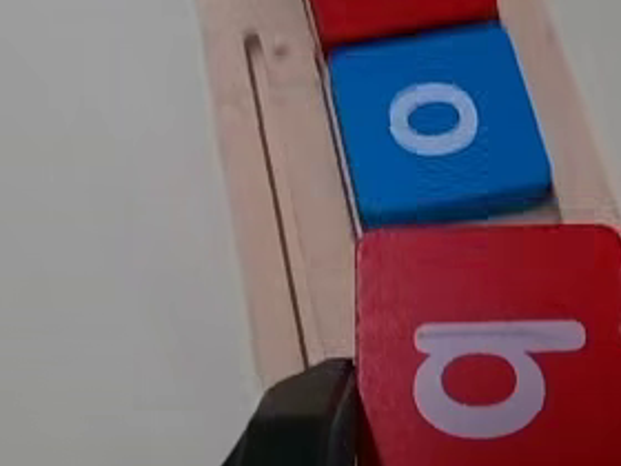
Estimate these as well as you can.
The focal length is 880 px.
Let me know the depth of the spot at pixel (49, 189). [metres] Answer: Measured from the camera, the spot at pixel (49, 189) is 0.164 metres away.
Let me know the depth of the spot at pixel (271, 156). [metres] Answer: Measured from the camera, the spot at pixel (271, 156) is 0.157 metres away.
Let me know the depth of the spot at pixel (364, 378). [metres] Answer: Measured from the camera, the spot at pixel (364, 378) is 0.098 metres away.
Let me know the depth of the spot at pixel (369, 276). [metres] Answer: Measured from the camera, the spot at pixel (369, 276) is 0.103 metres away.
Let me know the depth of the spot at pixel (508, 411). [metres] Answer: Measured from the camera, the spot at pixel (508, 411) is 0.093 metres away.
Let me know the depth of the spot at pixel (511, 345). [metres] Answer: Measured from the camera, the spot at pixel (511, 345) is 0.096 metres away.
